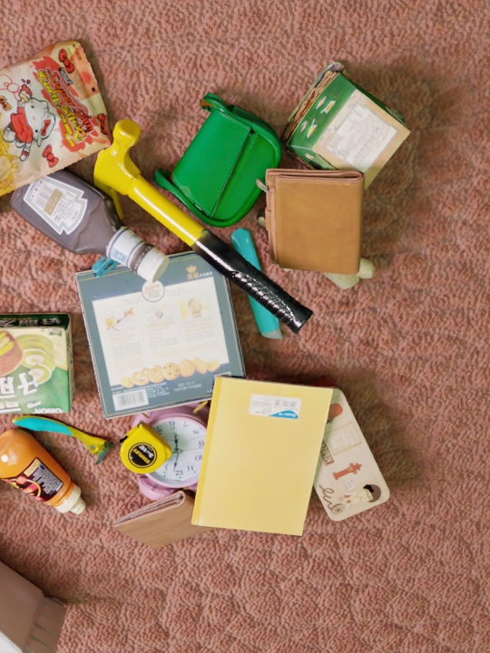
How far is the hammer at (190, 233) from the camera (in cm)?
93.5
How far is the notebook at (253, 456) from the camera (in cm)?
102.8
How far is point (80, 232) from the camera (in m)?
0.927
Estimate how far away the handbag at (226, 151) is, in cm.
95.9
